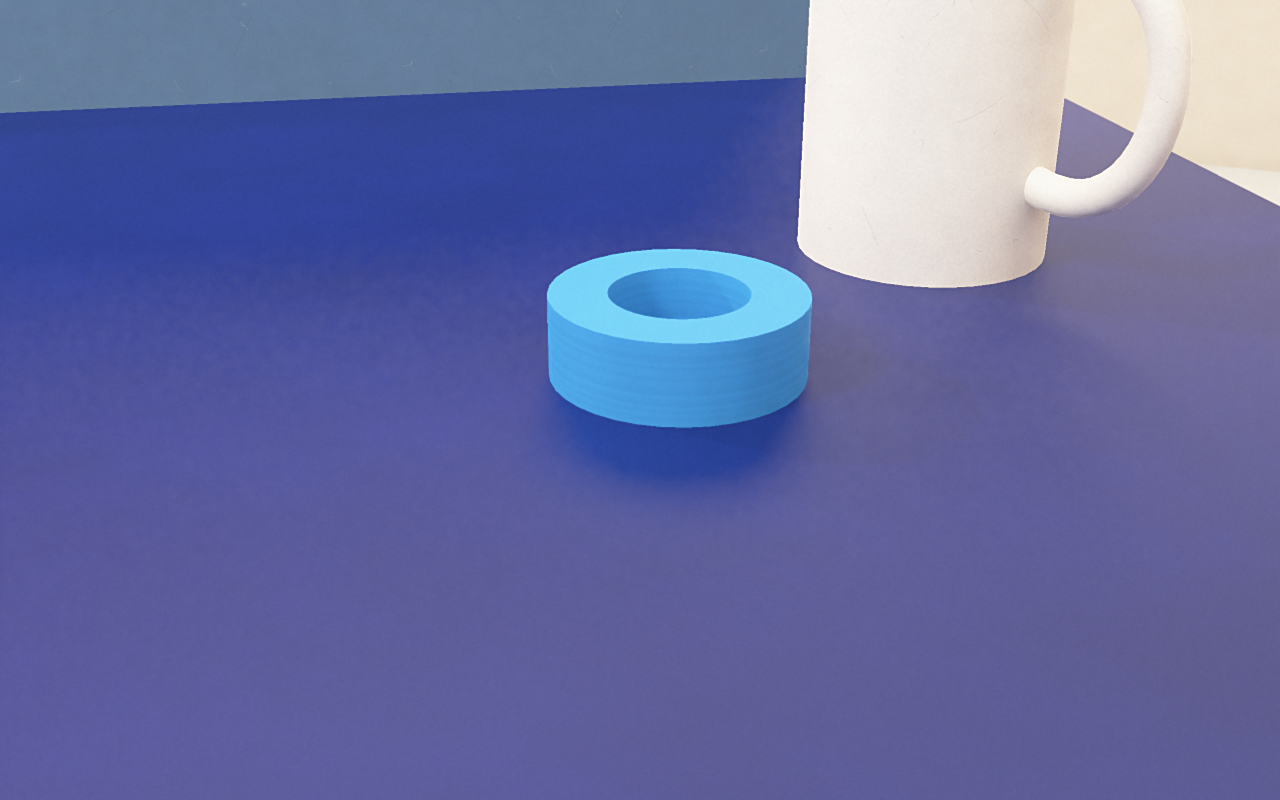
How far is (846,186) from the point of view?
15.31 inches

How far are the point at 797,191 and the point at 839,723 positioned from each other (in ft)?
0.884

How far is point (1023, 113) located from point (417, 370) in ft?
0.539

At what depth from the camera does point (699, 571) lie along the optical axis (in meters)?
0.261

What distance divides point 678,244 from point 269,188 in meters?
0.136

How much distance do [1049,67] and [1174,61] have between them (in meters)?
0.035

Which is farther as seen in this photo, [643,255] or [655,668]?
[643,255]

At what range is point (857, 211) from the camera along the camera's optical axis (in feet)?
1.276

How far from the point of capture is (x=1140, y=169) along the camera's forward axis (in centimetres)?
36.1

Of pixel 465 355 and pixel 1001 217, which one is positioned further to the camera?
pixel 1001 217

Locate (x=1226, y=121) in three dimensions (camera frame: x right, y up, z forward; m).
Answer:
(1.320, 0.627, 3.366)

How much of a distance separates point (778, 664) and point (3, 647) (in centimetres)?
12.3

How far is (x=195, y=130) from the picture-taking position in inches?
20.79

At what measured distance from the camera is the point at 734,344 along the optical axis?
30.7cm

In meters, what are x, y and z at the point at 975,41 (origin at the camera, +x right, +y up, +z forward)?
(0.081, 0.087, 0.362)

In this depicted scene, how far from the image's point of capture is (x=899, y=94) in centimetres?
37.1

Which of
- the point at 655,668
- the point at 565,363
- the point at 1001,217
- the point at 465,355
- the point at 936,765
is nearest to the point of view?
the point at 936,765

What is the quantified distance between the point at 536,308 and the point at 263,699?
0.543 ft

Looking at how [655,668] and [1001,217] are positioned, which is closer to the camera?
[655,668]

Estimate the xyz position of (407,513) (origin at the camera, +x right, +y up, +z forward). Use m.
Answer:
(-0.043, -0.021, 0.279)

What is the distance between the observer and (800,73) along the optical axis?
0.793 metres

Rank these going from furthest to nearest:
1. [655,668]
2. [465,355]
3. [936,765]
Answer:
[465,355]
[655,668]
[936,765]

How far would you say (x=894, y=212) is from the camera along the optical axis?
38.3 centimetres
